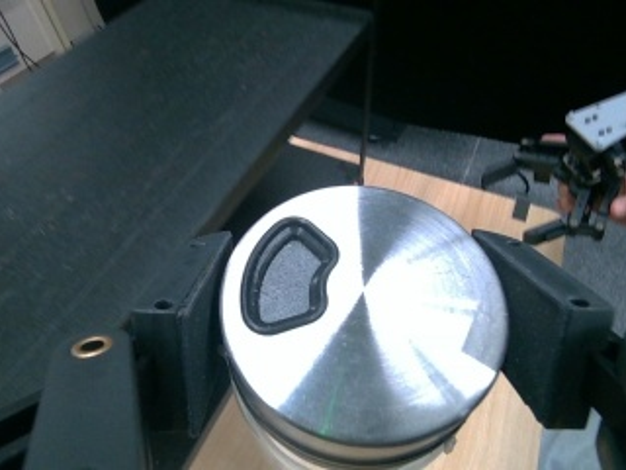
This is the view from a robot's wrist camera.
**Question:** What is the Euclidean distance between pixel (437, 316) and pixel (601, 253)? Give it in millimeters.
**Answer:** 1648 mm.

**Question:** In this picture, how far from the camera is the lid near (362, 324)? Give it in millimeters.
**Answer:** 78 mm.

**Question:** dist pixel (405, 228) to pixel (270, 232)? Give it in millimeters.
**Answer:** 28 mm.

